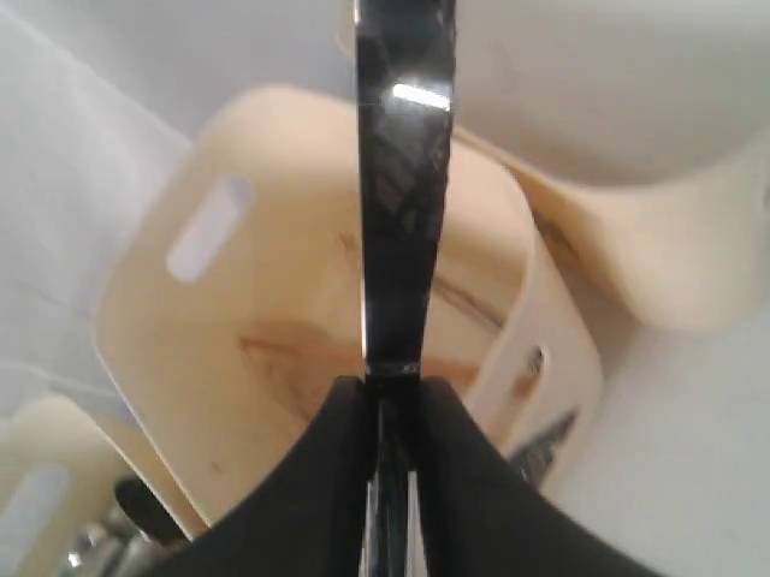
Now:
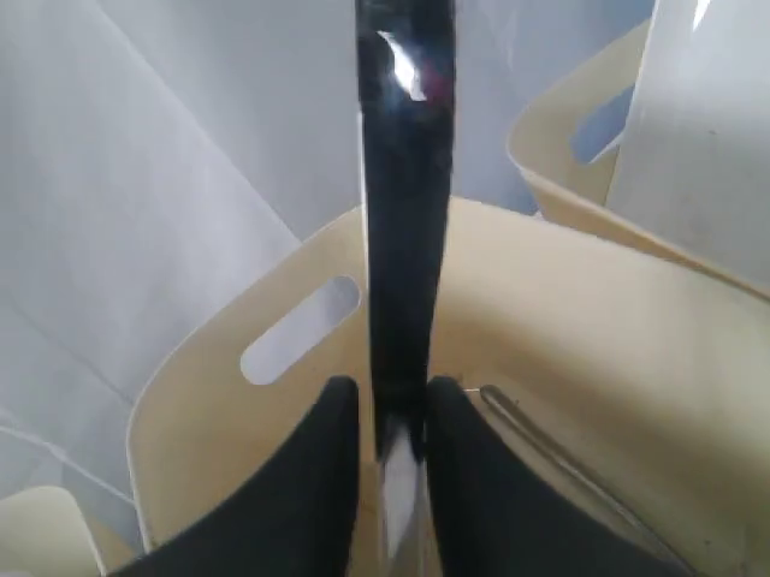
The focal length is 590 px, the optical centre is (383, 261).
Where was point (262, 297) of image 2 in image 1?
[168, 207]
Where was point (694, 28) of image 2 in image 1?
out of view
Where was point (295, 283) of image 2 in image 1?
[193, 188]
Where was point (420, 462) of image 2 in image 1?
moved
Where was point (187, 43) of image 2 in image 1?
out of view
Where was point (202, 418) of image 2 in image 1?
[151, 316]
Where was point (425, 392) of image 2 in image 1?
on the gripper
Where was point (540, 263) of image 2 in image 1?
hidden
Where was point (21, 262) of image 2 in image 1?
out of view
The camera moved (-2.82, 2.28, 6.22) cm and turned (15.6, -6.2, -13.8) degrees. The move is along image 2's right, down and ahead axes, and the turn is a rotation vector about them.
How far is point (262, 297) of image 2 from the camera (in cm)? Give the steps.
In image 1: (168, 207)
Lens distortion: small
Corrected for the turn = (168, 207) rotated by (-15.6, 6.2, 13.8) degrees = (237, 326)
Shift in y = 326 - 297 = 29 px
Pixels from centre = 326 - 261 = 65 px
Depth = (focal length × move down - pixels from centre × move ahead) / shift = (590 × 2.28 - 65 × 6.22) / 29 = (1345.2 - 404.3) / 29 = 940.9 / 29 = 32.4 cm
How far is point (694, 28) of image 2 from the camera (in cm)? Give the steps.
In image 1: out of view, so can't triangulate
Estimated depth ≈ 30.7 cm
